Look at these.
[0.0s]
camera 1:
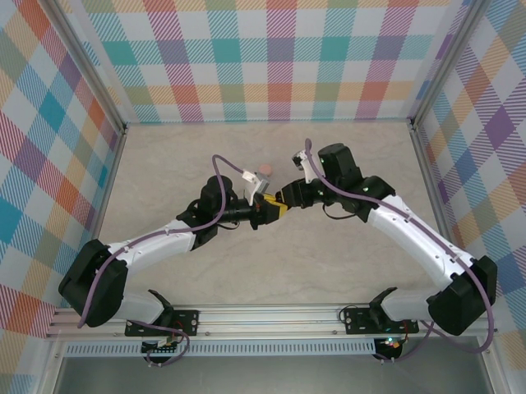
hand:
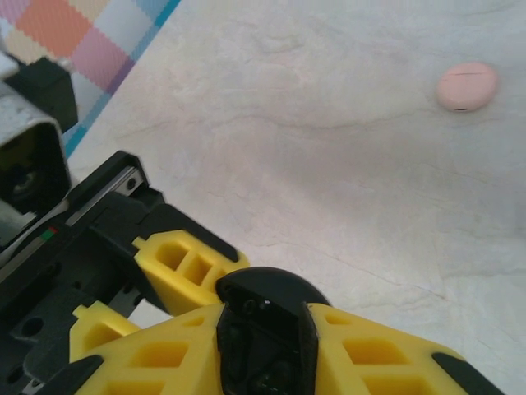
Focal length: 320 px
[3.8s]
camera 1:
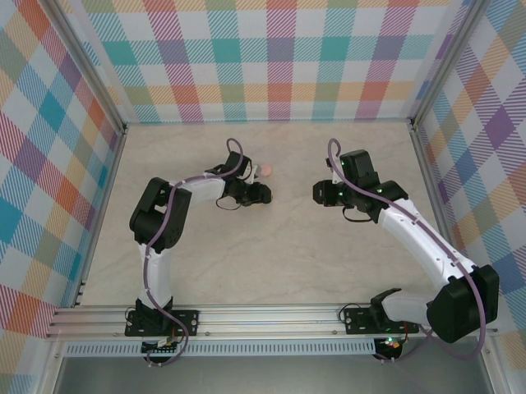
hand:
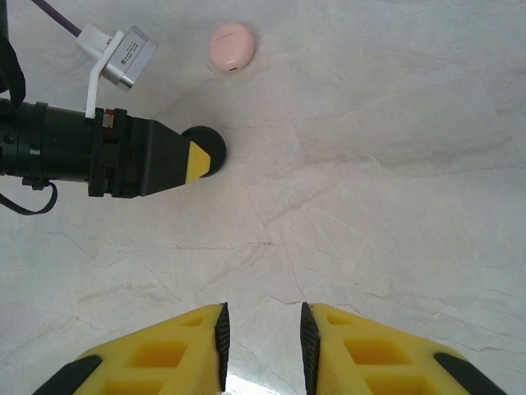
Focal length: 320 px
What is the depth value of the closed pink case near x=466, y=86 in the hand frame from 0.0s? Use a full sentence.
The closed pink case near x=466, y=86 in the hand frame from 0.0s is at a depth of 0.305 m.
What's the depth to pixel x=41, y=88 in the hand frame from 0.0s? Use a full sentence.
Measured from the camera, pixel x=41, y=88 in the hand frame from 0.0s is 0.083 m away.
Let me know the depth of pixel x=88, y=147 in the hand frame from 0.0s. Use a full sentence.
The distance from the camera to pixel x=88, y=147 in the hand frame from 0.0s is 0.599 m.
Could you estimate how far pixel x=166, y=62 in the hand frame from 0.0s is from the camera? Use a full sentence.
The estimated depth of pixel x=166, y=62 in the hand frame from 0.0s from the camera is 0.574 m.
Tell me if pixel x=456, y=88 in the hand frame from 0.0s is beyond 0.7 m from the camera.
No.
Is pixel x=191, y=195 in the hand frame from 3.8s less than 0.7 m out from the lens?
Yes.
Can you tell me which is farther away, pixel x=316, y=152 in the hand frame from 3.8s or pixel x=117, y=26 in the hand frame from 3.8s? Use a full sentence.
Between pixel x=316, y=152 in the hand frame from 3.8s and pixel x=117, y=26 in the hand frame from 3.8s, the object deeper in the scene is pixel x=117, y=26 in the hand frame from 3.8s.
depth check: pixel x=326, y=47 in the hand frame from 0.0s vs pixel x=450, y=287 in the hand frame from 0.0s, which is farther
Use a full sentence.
Of pixel x=326, y=47 in the hand frame from 0.0s and pixel x=450, y=287 in the hand frame from 0.0s, the camera is farther from pixel x=326, y=47 in the hand frame from 0.0s.
